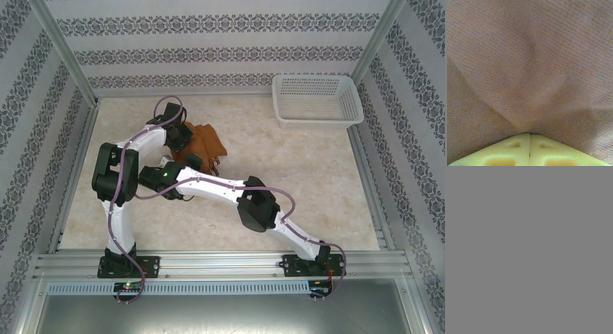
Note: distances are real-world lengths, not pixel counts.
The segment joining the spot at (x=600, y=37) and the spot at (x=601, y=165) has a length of 4 cm.
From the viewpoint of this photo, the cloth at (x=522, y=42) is 7 cm away.
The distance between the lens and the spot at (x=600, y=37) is 6 cm.
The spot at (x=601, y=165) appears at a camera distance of 7 cm.
